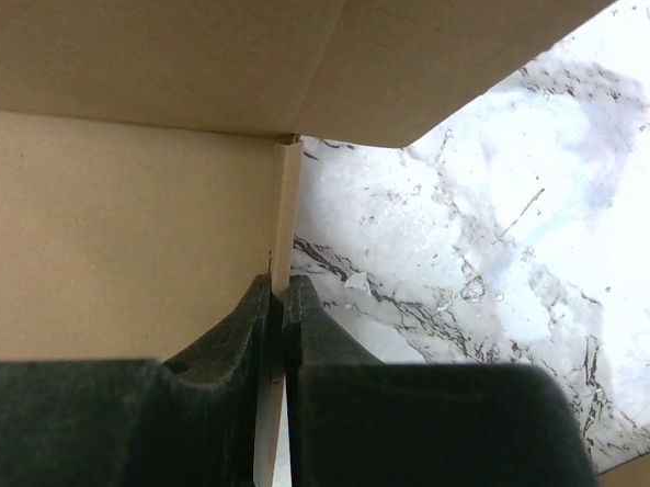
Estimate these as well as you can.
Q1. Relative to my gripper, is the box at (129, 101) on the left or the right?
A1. Left

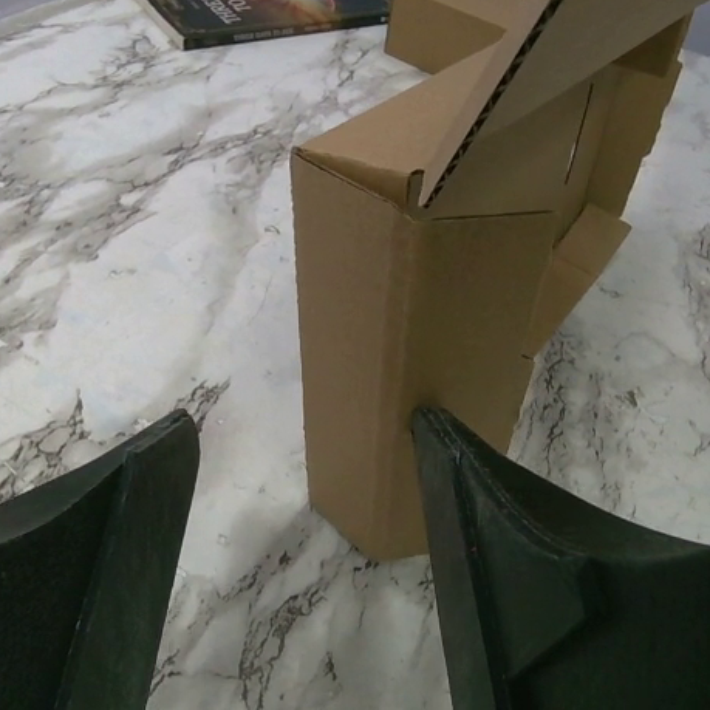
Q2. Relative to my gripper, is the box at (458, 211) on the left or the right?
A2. Right

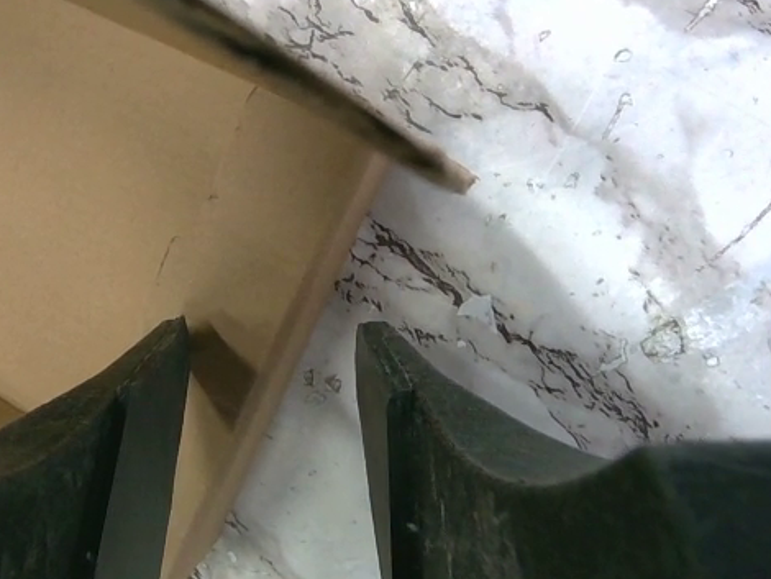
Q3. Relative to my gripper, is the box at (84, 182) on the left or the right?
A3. Left

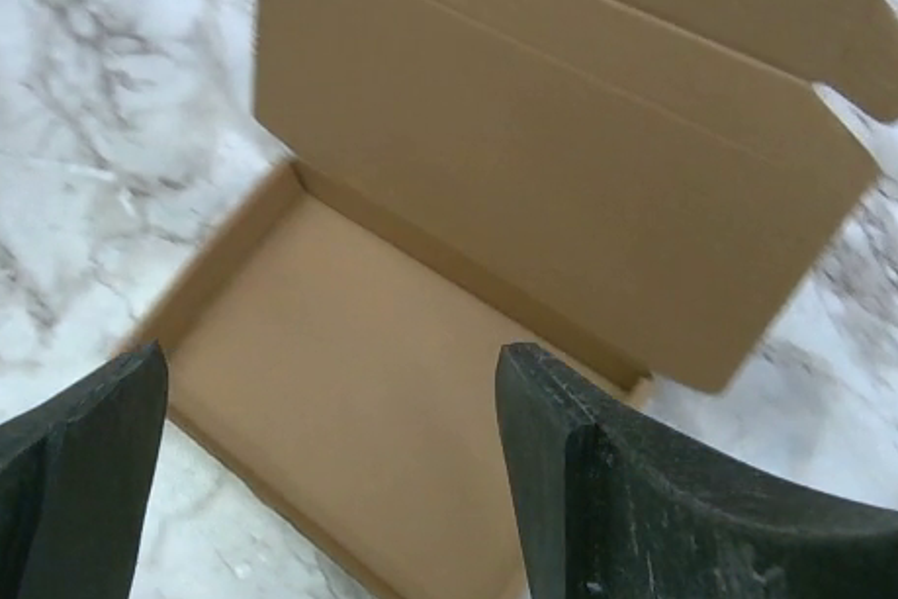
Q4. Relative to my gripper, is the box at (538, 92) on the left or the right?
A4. Right

